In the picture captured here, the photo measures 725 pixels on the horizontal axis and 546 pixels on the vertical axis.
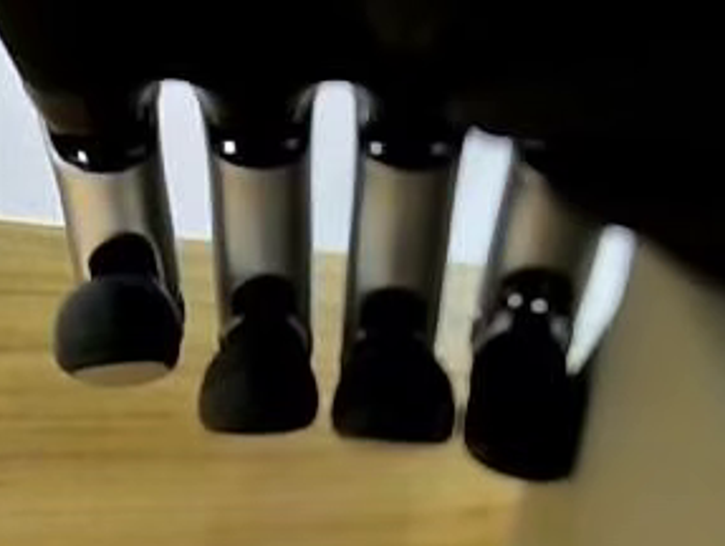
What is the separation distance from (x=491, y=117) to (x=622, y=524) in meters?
0.039

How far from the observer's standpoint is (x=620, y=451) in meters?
0.070

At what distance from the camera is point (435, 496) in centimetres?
9.3

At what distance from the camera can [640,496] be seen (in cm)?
6.9

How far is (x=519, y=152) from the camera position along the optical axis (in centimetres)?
7.8

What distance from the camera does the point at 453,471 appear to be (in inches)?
3.56

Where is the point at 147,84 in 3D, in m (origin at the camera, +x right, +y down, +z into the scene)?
(-0.018, -0.016, 0.074)

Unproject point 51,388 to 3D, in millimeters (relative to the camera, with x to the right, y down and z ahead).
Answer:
(-33, 12, 83)

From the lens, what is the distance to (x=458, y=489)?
9.3 centimetres

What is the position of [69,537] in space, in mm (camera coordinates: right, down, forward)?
(-35, 31, 90)

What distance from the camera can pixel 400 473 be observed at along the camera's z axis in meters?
0.089

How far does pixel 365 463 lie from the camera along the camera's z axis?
86mm

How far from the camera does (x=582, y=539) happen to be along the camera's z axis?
7.8cm
